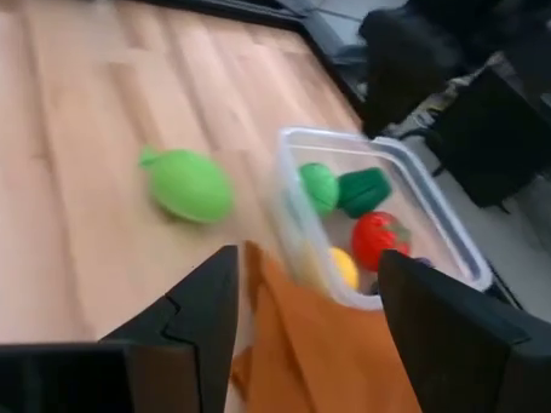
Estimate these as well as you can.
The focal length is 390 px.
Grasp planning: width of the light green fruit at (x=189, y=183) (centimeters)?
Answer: 6.9
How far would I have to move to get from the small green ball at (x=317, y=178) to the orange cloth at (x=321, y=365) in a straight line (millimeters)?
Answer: 163
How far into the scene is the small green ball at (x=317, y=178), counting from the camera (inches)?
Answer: 13.8
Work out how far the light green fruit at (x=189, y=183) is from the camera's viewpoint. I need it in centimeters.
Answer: 30.3
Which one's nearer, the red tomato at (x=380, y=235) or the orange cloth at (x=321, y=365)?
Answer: orange cloth
